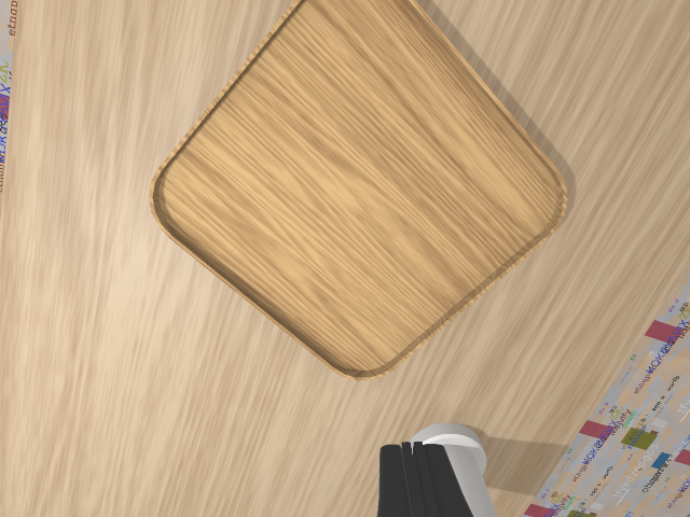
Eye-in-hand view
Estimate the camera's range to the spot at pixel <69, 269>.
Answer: about 0.41 m
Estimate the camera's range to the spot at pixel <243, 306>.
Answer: about 0.42 m
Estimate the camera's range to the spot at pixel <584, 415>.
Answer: about 0.47 m
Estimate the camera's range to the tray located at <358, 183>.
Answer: about 0.38 m
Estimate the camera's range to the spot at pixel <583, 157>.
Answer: about 0.38 m
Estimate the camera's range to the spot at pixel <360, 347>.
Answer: about 0.44 m
